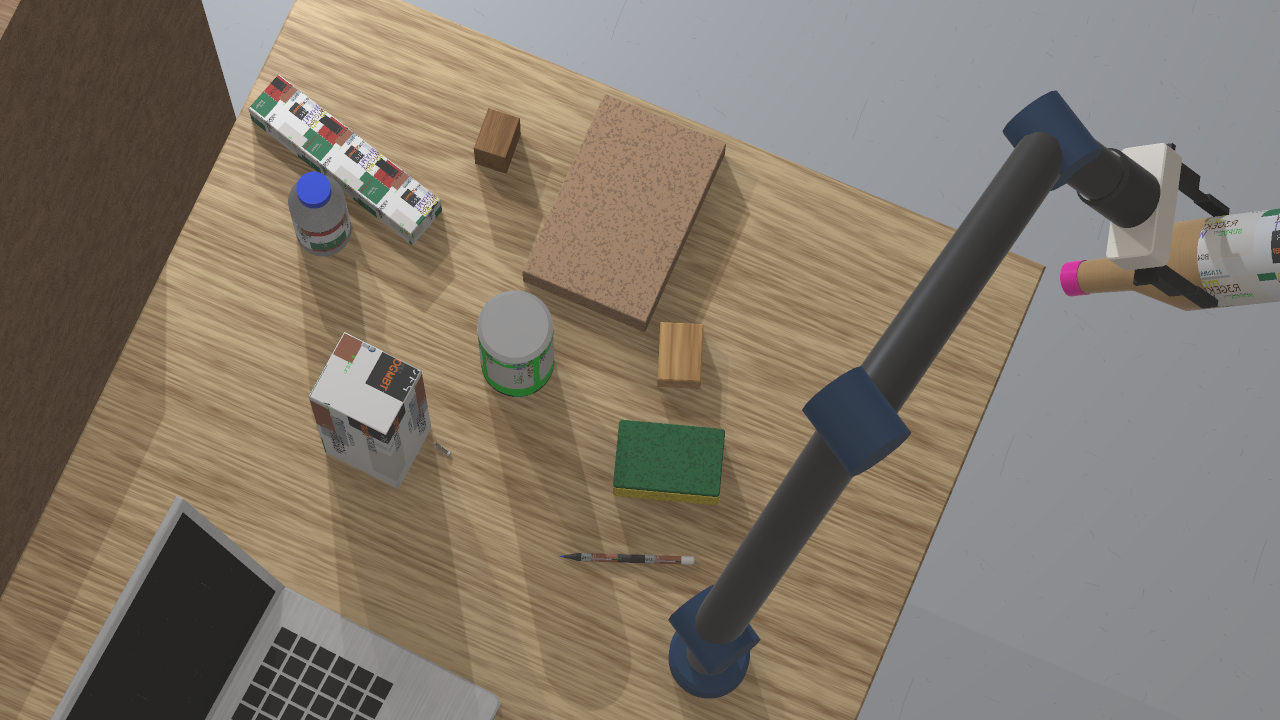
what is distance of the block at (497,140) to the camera approx. 10.0 feet
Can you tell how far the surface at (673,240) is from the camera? approx. 10.0 feet
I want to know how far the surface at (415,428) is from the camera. approx. 9.7 feet
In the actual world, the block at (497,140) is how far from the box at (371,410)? approx. 1.1 feet
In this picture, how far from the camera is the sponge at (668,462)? approx. 9.8 feet
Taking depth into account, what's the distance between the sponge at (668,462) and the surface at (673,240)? approx. 0.7 feet
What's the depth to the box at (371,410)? approx. 9.3 feet
